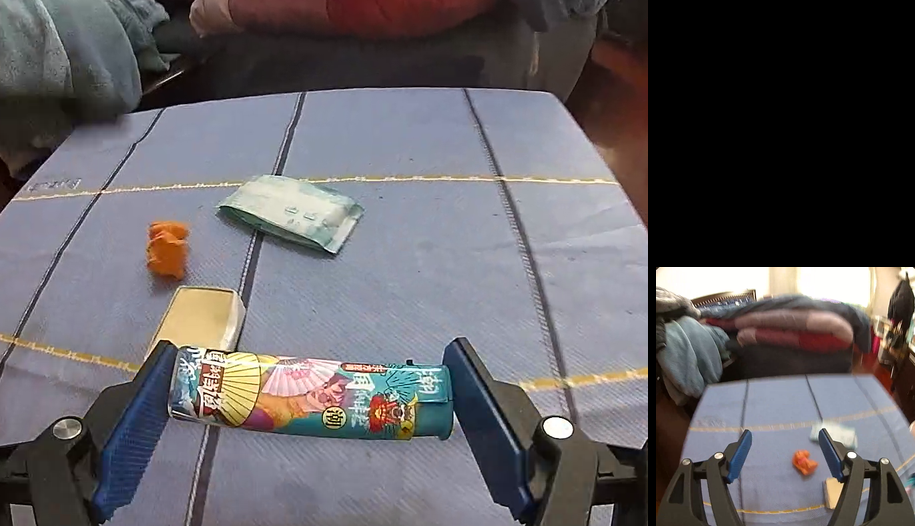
Q1. From where the camera sits, does the teal patterned tube at 311,395 lie nearer than the chair at 50,45?
(A) Yes
(B) No
A1. A

Q2. The teal tissue packet at 292,212 vs the pale flat box at 202,316: is the first one farther from the camera?
(A) No
(B) Yes
A2. B

Q3. Which one is more distant from the lens: the surface at 466,386 or the surface at 507,225?
(A) the surface at 466,386
(B) the surface at 507,225
A3. B

Q4. How far from the camera would you say the surface at 437,133 is?
(A) 68.3 centimetres
(B) 317.2 centimetres
(C) 147.2 centimetres
(D) 31.7 centimetres
A4. D

Q5. Judging from the image, how far is the teal tissue packet at 292,212 from the teal patterned tube at 311,395?
(A) 24.7 centimetres
(B) 16.3 centimetres
A5. B

